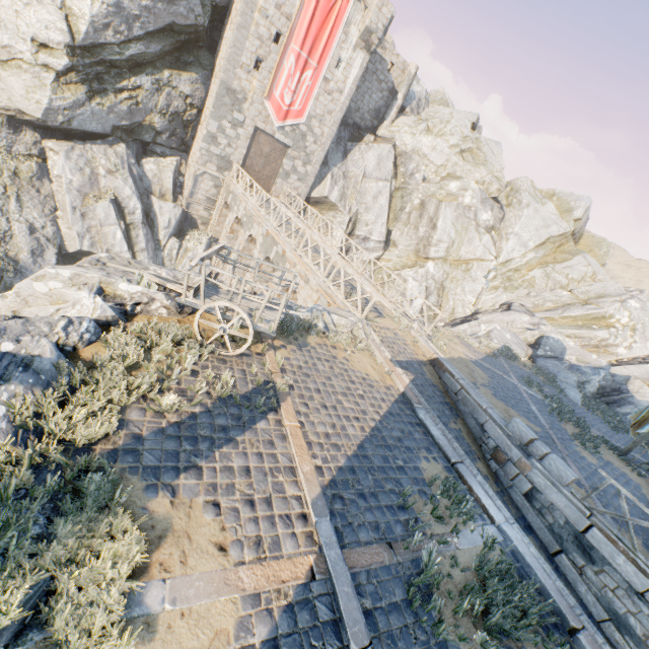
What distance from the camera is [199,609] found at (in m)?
3.28

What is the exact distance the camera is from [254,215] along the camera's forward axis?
20.0m

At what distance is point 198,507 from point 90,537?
1.12m

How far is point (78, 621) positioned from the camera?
274 cm

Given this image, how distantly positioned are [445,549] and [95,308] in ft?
23.8

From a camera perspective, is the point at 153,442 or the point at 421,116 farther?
the point at 421,116

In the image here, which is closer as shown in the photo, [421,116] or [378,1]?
[378,1]

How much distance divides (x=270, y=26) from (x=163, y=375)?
24.1 metres

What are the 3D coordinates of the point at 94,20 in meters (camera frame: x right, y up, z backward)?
(-11.44, 15.12, -16.16)

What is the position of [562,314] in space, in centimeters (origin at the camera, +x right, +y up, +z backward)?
(1755, 71, -2395)

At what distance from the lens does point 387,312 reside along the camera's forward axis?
1472 centimetres

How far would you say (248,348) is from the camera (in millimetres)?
7457

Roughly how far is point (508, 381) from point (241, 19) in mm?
25022

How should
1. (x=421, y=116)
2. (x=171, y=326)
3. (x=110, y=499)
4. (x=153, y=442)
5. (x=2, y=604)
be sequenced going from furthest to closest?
(x=421, y=116)
(x=171, y=326)
(x=153, y=442)
(x=110, y=499)
(x=2, y=604)

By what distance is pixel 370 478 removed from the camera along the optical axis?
5898 mm

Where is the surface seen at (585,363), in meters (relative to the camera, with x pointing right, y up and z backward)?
(17.05, -2.55, -21.19)

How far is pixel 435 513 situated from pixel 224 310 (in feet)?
17.8

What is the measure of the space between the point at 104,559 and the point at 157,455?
1357 millimetres

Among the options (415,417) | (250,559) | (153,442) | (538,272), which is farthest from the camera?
(538,272)

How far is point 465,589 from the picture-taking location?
192 inches

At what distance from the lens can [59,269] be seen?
563 centimetres

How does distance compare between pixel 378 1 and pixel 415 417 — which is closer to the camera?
pixel 415 417

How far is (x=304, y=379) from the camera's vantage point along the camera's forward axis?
747 centimetres
